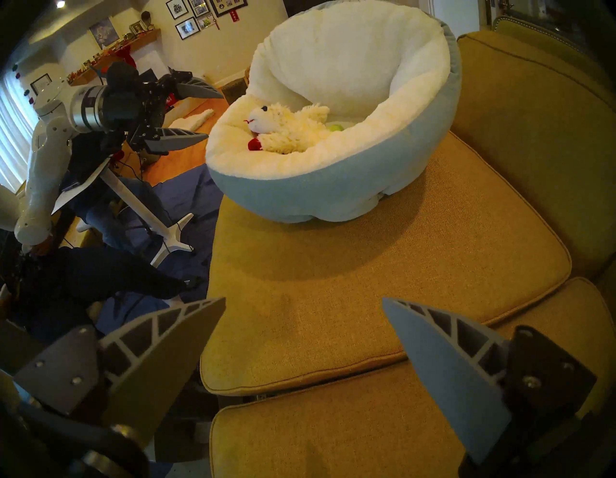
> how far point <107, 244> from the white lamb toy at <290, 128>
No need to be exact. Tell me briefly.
Close to 1663 mm.
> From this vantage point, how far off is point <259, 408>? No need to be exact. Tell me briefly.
About 331 mm.
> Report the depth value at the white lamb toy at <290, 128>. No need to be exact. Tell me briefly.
That's 355 mm.
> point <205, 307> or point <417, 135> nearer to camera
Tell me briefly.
Pretty sure it's point <205, 307>.
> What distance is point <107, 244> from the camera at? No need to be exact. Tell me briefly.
It's roughly 1395 mm from the lens.
